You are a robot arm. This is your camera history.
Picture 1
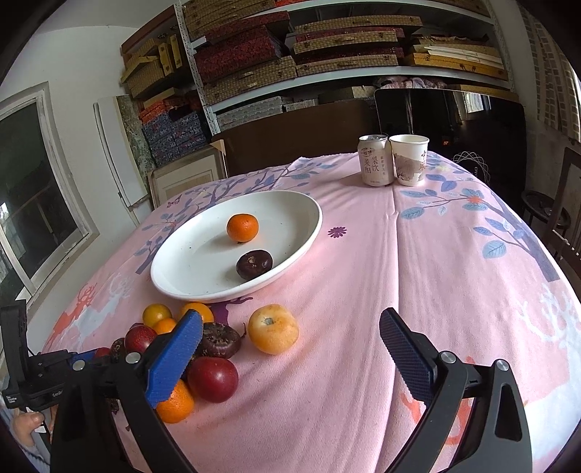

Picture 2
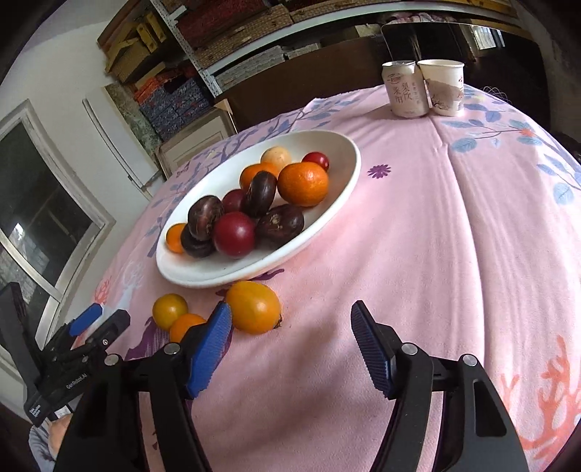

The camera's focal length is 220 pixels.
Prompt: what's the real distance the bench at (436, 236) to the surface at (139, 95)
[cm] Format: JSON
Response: {"estimate_cm": 180.2}

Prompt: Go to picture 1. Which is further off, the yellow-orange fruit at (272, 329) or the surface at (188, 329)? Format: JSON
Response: {"estimate": "yellow-orange fruit at (272, 329)"}

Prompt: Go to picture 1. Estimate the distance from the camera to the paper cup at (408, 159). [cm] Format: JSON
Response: {"estimate_cm": 31.8}

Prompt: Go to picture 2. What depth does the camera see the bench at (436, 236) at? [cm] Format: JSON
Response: {"estimate_cm": 13.8}

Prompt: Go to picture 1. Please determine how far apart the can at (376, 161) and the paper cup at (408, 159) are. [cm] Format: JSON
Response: {"estimate_cm": 5.9}

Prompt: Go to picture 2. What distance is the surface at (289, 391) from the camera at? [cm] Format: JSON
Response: {"estimate_cm": 11.7}

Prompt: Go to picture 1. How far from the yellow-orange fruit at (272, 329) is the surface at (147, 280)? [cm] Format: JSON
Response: {"estimate_cm": 27.6}

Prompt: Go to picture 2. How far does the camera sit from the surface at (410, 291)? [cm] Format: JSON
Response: {"estimate_cm": 12.6}

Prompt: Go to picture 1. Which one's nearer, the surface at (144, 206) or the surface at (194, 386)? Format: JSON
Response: {"estimate": "surface at (194, 386)"}

